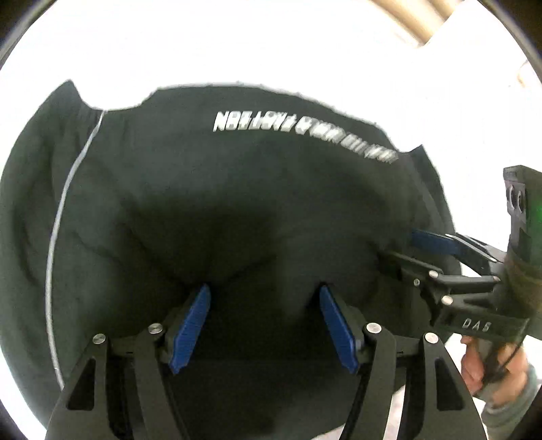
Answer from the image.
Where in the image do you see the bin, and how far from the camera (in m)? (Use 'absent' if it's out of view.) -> absent
